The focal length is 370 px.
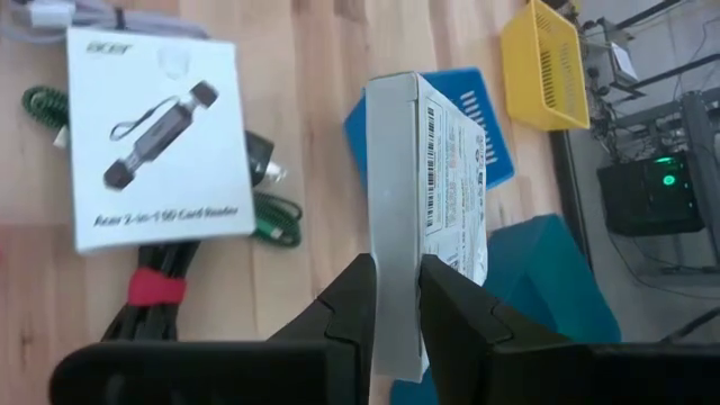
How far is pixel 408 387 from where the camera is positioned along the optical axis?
291 millimetres

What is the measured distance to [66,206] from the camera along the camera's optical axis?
20.4 centimetres

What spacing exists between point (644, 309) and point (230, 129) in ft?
10.78

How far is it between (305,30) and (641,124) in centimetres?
325.9

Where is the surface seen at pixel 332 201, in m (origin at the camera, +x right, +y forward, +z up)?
(-0.023, 0.304, 0.002)

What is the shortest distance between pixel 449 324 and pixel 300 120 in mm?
252

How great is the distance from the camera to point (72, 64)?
0.18 m

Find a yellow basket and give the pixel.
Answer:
(546, 61)

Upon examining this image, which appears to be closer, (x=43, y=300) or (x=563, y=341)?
(x=563, y=341)

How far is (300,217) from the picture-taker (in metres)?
0.27

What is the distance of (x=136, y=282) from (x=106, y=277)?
29 millimetres

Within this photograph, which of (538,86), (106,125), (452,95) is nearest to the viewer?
(106,125)

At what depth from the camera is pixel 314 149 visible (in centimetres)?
30.3

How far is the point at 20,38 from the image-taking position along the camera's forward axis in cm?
18.3

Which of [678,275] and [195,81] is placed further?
[678,275]

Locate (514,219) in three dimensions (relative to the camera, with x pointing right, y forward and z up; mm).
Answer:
(189, 447, -18)

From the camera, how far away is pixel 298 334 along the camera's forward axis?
0.200 ft

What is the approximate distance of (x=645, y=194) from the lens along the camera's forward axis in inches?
93.47
